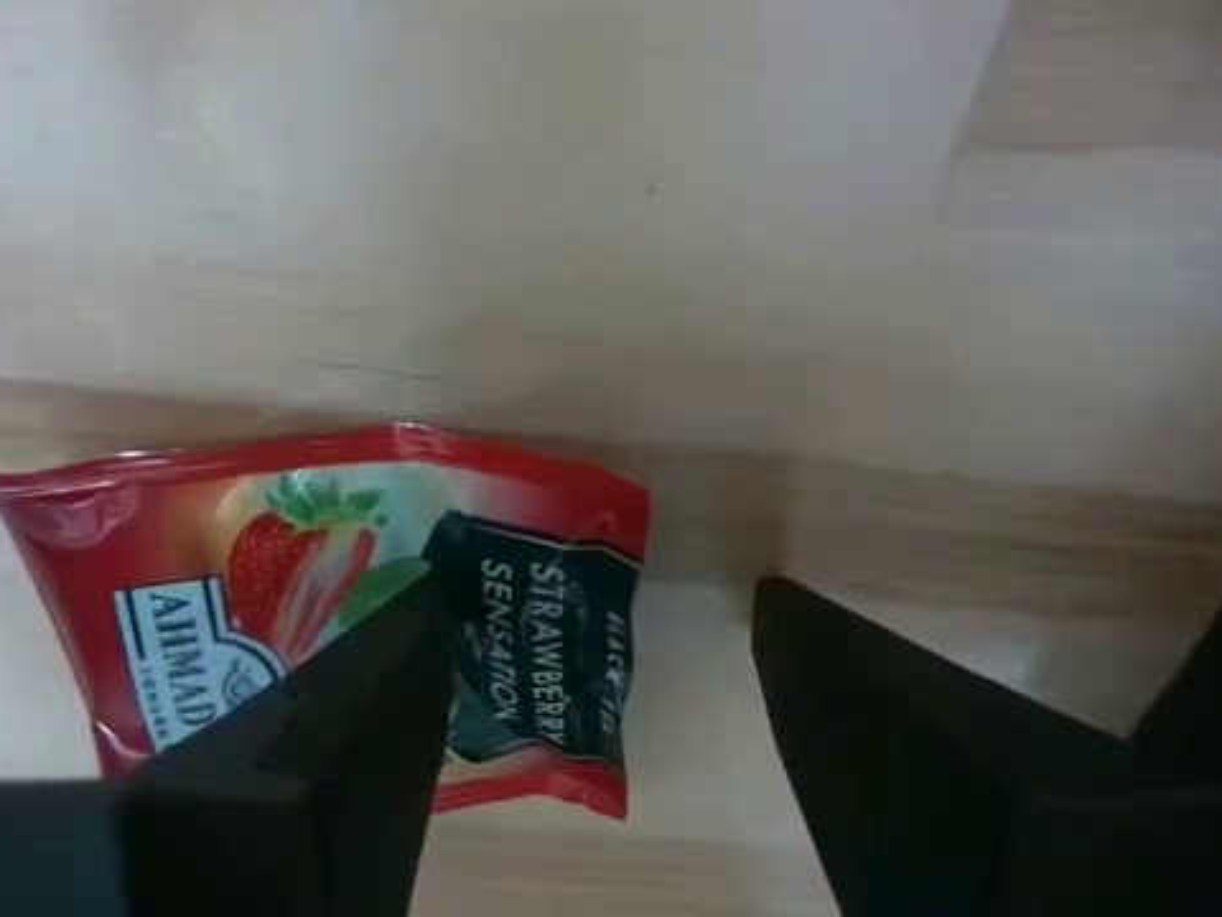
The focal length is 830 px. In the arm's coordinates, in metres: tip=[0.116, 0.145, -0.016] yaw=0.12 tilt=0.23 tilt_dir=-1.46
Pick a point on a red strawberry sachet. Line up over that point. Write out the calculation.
Red strawberry sachet: pixel (212, 556)
Where the gripper would land: (603, 603)
Error right in the picture ≈ -0.047 m
Error up in the picture ≈ 0.013 m
Picture right, in the arm's axes = (cos(yaw), sin(yaw)) = (cos(0.12), sin(0.12)) = (0.993, 0.120)
Picture up, in the arm's axes = (-sin(yaw), cos(yaw)) = (-0.120, 0.993)
Move = error right × picture right + error up × picture up = -0.047 × (0.993, 0.120) + 0.013 × (-0.120, 0.993) = (-0.048, 0.007) m
Goal = tip + move = (0.116, 0.145) + (-0.048, 0.007) = (0.068, 0.152) m
Distance to move = √((-0.048)² + 0.007²) = 0.049 m
Lined up before moving (within 0.02 m)? 0.049 ≥ 0.02, so no
